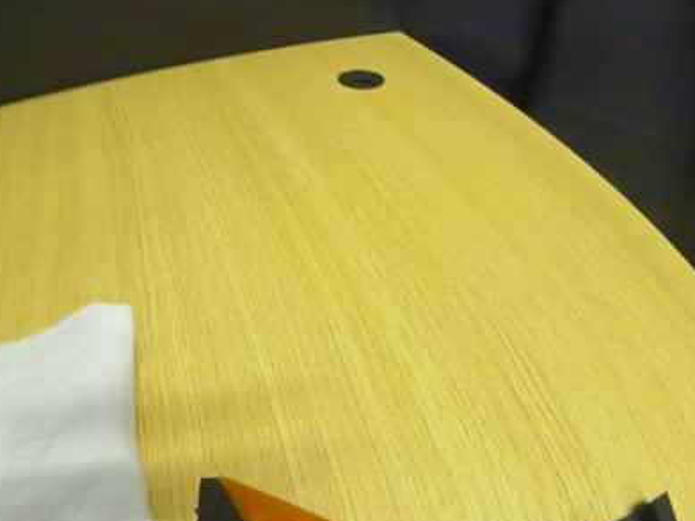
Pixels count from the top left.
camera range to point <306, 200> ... 485 millimetres.
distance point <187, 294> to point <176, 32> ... 428 millimetres.
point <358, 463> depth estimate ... 304 millimetres.
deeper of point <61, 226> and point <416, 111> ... Point <416, 111>.
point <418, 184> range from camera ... 509 millimetres.
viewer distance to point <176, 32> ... 634 millimetres.
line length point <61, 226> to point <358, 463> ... 334 millimetres.
